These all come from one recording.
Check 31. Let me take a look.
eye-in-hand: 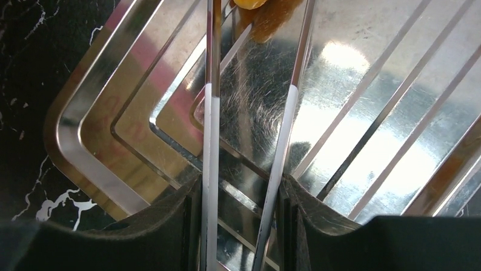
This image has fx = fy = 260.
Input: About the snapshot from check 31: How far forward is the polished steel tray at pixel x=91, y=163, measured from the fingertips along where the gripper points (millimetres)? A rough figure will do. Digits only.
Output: 33
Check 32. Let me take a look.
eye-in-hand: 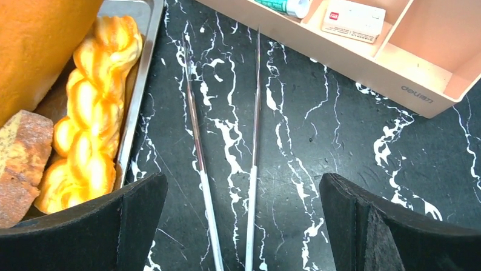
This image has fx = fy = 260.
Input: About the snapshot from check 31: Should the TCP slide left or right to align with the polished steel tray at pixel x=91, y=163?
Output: left
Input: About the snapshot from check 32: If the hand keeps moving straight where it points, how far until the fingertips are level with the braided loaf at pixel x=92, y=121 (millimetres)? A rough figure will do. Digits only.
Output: 104
